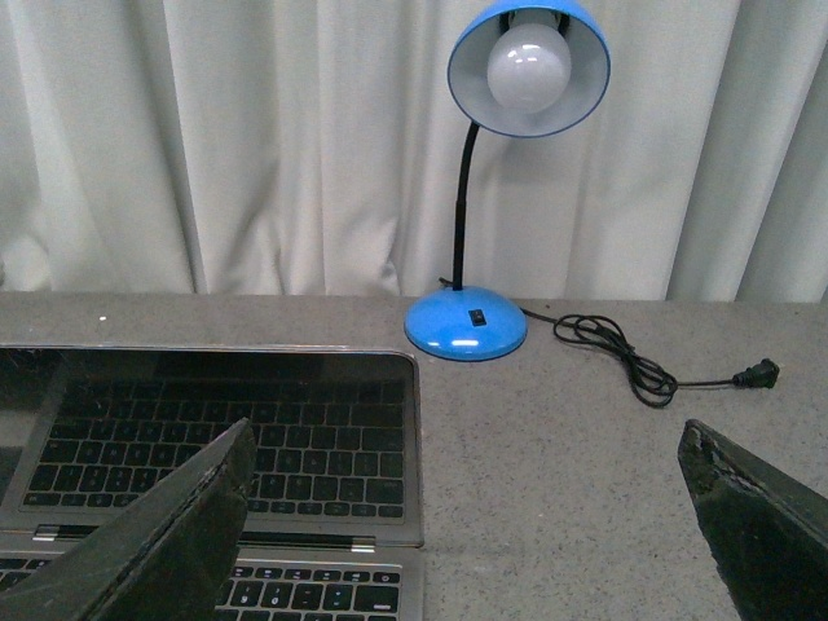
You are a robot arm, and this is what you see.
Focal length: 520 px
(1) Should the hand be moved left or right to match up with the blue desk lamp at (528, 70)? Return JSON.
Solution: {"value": "right"}
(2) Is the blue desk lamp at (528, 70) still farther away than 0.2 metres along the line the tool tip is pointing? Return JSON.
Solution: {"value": true}
